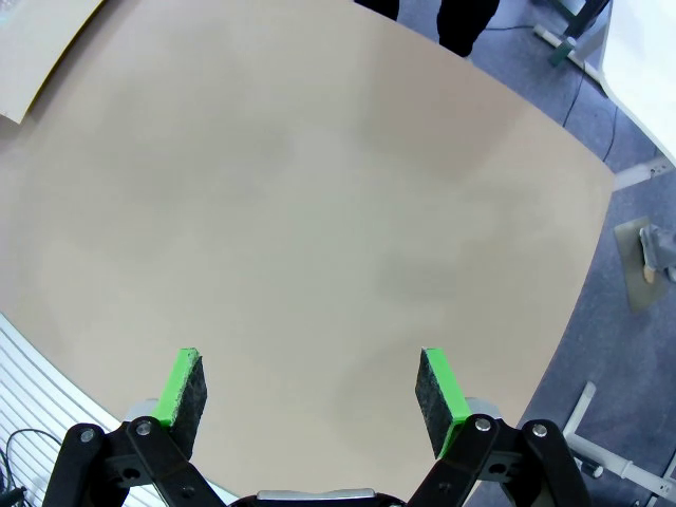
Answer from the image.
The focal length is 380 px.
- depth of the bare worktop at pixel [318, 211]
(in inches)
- About 16 inches.
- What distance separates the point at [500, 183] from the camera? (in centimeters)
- About 42 centimeters.
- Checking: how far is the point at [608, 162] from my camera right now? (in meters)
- About 1.44 meters.
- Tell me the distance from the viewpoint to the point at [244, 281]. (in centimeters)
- About 39 centimeters.
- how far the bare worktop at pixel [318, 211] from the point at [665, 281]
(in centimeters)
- About 199 centimeters.
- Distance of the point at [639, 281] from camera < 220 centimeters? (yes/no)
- Yes.
